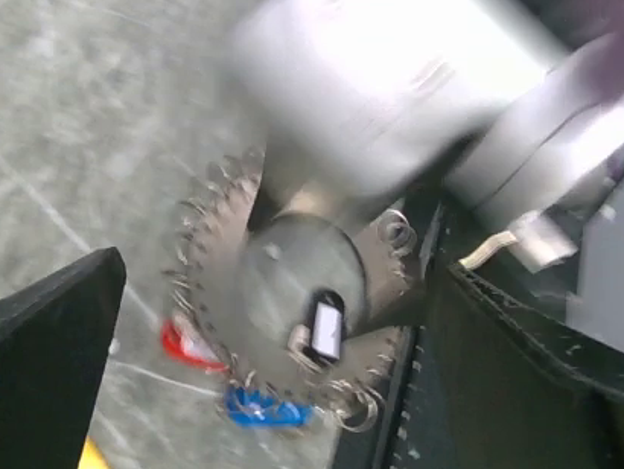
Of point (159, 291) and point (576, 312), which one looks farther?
point (576, 312)

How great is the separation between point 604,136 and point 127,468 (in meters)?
0.252

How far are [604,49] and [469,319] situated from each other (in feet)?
0.303

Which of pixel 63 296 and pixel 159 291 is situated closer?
pixel 63 296

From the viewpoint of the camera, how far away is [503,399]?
0.097 metres

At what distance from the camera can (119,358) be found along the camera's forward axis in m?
0.302

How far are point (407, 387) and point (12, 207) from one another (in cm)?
24.6

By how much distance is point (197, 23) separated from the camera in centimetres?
38.5

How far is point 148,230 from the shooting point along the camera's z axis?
0.329 meters

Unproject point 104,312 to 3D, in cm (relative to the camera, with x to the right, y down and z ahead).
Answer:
(-4.8, 1.8, 13.8)

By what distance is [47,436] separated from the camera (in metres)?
0.110

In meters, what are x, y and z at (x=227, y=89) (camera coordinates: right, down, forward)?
(-0.055, -0.094, 0.379)

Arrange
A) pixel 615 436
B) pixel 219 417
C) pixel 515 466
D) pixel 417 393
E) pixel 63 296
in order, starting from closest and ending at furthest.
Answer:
1. pixel 615 436
2. pixel 515 466
3. pixel 63 296
4. pixel 219 417
5. pixel 417 393

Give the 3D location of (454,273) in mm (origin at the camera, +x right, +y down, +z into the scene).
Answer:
(31, 8, 130)

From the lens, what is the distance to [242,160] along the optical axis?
1.206 ft

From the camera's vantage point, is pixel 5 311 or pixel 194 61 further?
pixel 194 61

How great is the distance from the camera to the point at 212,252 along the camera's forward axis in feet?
1.118

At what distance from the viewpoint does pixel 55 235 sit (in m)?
0.306

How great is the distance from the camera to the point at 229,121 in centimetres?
37.3

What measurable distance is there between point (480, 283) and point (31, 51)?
308 millimetres

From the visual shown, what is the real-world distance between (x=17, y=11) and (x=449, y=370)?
0.328 meters

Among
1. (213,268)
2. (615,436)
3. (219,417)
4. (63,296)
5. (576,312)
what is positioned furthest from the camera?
(576,312)

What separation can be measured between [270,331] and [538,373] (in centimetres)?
26.6
